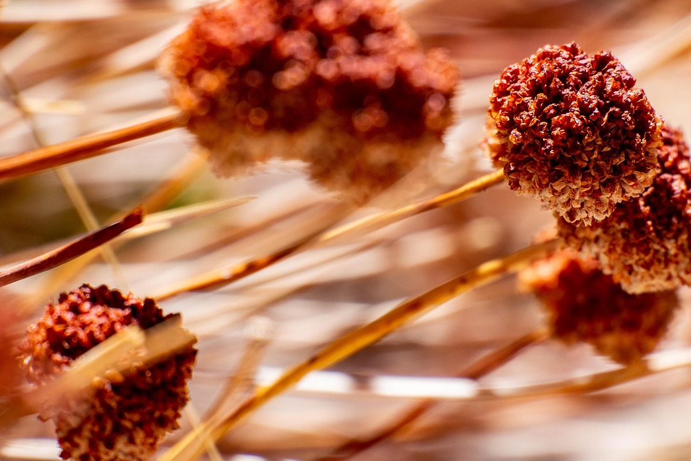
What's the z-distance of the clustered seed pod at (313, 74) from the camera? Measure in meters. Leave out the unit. 0.096
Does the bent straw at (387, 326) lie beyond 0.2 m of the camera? no
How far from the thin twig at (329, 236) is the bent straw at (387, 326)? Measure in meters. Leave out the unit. 0.009
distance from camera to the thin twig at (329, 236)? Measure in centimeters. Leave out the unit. 9.8
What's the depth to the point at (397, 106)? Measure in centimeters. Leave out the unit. 9.7
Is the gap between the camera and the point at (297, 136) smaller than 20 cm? yes
